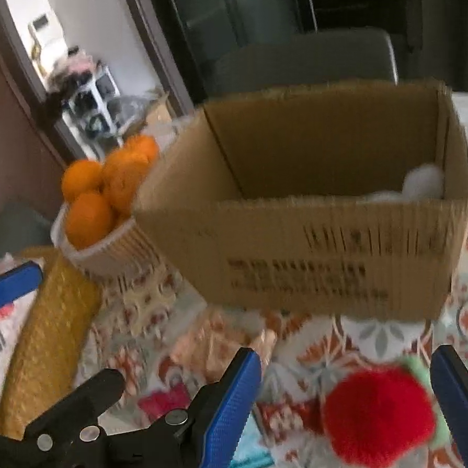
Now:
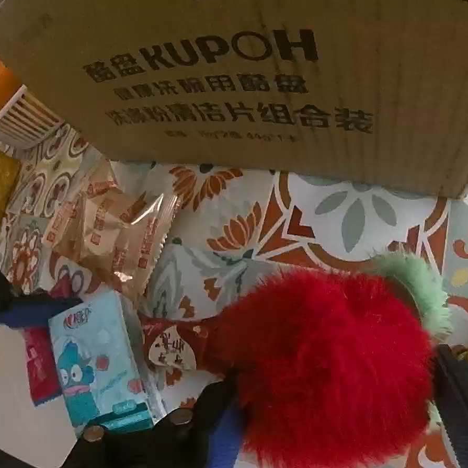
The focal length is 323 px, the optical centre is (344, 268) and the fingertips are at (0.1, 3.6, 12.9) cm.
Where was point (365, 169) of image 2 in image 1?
[385, 313]
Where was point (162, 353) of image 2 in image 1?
[280, 422]
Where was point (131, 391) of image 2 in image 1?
[260, 446]
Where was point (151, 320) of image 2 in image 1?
[265, 405]
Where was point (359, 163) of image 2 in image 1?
[381, 310]
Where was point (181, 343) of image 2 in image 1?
[293, 415]
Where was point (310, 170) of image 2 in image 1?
[353, 313]
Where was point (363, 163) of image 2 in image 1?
[384, 310]
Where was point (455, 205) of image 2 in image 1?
[436, 324]
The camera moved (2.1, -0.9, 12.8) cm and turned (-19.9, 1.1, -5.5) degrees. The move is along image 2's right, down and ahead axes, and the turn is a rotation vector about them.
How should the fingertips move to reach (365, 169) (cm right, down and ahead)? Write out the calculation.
Match in image 1: (385, 313)
Lens distortion: too large to triangulate
Depth by eye ≈ 14.0 cm
Right of the camera = (x - centre x) * depth / focal length = (365 - 344) * 14.0 / 323 = 0.9 cm
Down from the camera = (y - centre y) * depth / focal length = (169 - 268) * 14.0 / 323 = -4.3 cm
Offset = (right, down, depth) - fingertips = (0.9, -4.3, 14.0) - (0.1, 3.6, 12.9) = (0.8, -7.9, 1.1) cm
Would the fingertips close on that exact spot? no
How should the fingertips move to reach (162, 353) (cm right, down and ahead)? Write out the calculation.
Match in image 1: (280, 422)
Lens distortion: too large to triangulate
Depth by eye ≈ 12.8 cm
Right of the camera ≈ -8.3 cm
Down from the camera ≈ 3.9 cm
Offset = (right, down, depth) - fingertips = (-8.3, 3.9, 12.8) - (0.1, 3.6, 12.9) = (-8.4, 0.3, -0.1) cm
Would the fingertips close on that exact spot? no
